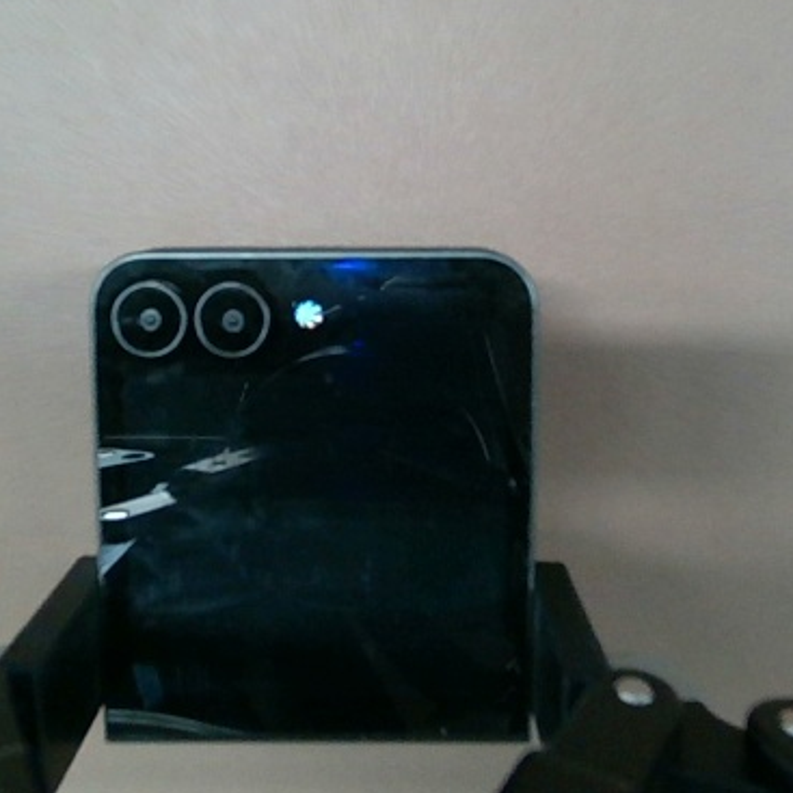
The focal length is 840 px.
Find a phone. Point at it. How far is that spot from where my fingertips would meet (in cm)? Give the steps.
Where the fingertips would meet: pixel (328, 595), depth ≈ 16.4 cm
Phone: pixel (314, 415), depth ≈ 13.7 cm
Forward = object depth - fingertip depth = 13.7 - 16.4 = -2.7 cm
Right of the fingertips ≈ -0.1 cm
Down from the fingertips ≈ -3.9 cm
Straight-line distance = sqrt(forward^2 + right^2 + down^2) = sqrt((-2.7)^2 + (-0.1)^2 + (-3.9)^2) = 4.7 cm
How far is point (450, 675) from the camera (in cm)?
13.8
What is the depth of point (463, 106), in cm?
18.5
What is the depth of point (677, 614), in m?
0.19
